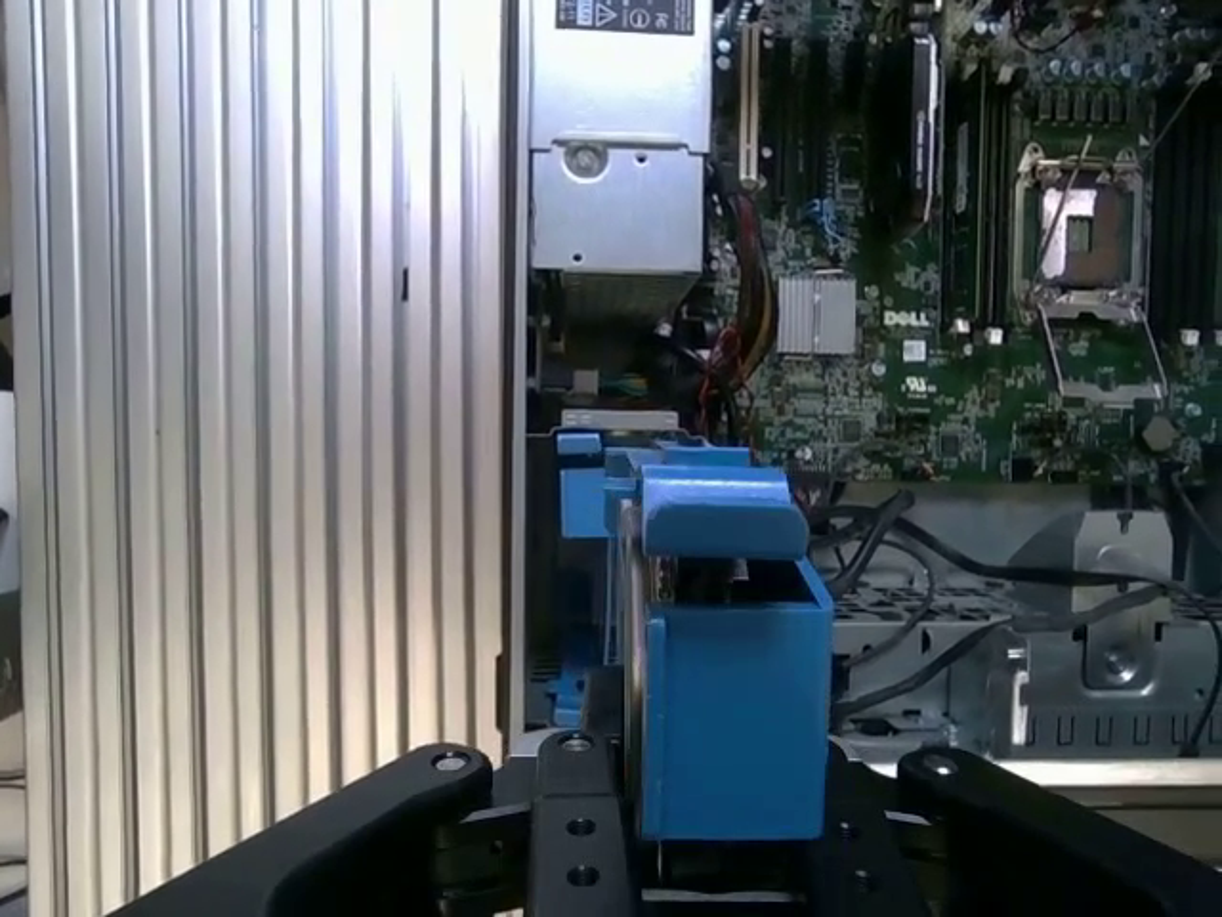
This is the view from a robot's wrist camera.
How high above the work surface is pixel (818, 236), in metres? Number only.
0.029

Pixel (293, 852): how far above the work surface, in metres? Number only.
0.363

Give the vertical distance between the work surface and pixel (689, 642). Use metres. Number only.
0.358

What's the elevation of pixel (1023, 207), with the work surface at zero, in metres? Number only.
0.031

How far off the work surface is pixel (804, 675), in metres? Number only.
0.358

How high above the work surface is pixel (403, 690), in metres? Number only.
0.000

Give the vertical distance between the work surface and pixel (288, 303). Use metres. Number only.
0.000

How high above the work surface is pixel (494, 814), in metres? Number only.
0.346

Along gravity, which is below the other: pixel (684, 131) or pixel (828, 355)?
pixel (828, 355)

